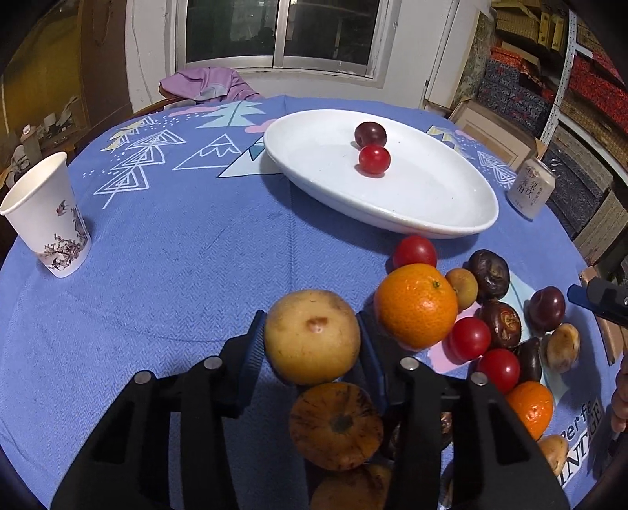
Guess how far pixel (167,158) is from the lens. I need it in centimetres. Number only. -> 23.6
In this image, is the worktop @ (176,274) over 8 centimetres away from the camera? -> Yes
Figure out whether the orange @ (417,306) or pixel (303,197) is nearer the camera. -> orange @ (417,306)
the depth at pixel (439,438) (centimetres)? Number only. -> 4.3
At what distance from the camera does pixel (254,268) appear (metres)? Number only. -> 0.151
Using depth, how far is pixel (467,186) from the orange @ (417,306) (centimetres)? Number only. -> 22.3
